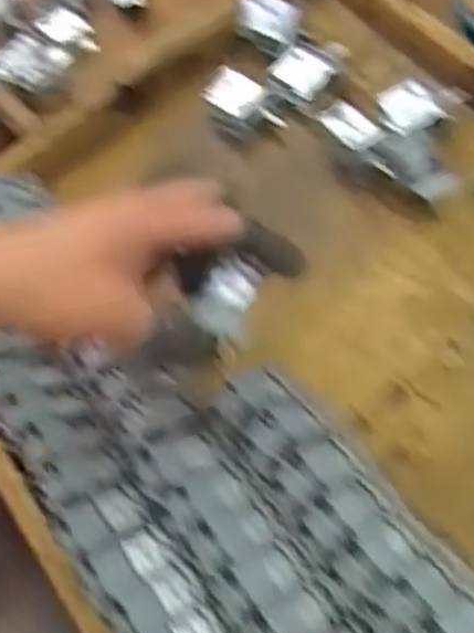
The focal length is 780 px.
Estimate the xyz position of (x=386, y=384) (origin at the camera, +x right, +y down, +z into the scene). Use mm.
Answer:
(86, 38, 457)

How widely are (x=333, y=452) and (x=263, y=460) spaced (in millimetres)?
36

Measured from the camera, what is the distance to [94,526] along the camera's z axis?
41.5cm

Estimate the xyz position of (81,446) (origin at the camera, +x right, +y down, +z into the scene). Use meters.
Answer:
(-0.085, 0.070, 0.448)

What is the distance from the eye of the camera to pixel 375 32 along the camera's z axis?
20.88 inches

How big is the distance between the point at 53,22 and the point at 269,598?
0.467 metres

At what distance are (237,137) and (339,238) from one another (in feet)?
0.336

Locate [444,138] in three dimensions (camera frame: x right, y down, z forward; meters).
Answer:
(0.132, -0.113, 0.483)

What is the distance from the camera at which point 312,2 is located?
21.52 inches

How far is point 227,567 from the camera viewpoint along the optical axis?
389 millimetres

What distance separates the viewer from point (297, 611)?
1.270 ft

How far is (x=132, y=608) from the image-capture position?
392mm

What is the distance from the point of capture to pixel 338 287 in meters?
0.486

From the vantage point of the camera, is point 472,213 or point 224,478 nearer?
point 224,478

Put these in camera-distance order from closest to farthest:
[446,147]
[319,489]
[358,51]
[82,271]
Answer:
[82,271] → [319,489] → [446,147] → [358,51]

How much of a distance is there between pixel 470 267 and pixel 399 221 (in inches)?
2.09

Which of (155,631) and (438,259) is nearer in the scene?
(155,631)

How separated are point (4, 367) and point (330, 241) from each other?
210 mm

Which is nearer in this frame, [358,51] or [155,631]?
[155,631]

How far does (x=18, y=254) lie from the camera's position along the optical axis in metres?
0.340

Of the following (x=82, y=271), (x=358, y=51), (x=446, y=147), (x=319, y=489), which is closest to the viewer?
(x=82, y=271)

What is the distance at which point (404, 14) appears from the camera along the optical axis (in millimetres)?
511

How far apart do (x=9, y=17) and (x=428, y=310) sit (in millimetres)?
415
